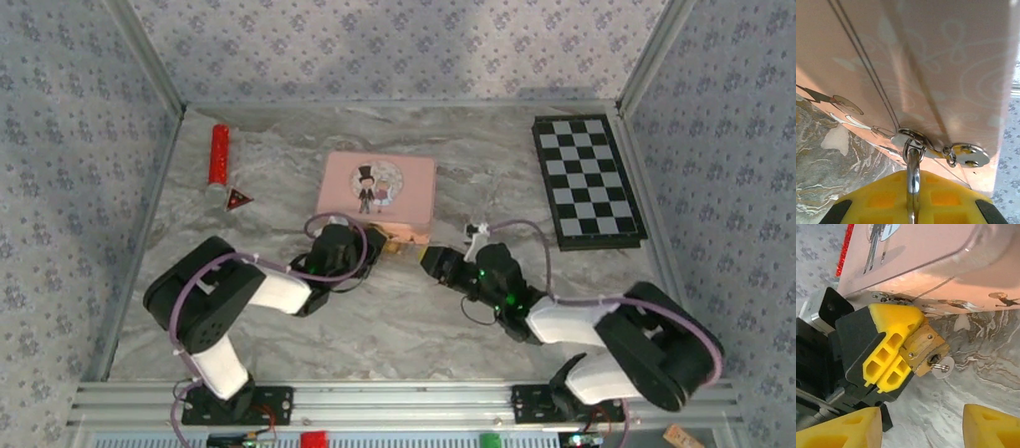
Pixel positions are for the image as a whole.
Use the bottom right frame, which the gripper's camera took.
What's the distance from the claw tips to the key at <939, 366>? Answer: The fingertips are 2.7 inches from the key at <939, 366>.
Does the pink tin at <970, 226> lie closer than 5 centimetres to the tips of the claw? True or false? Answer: False.
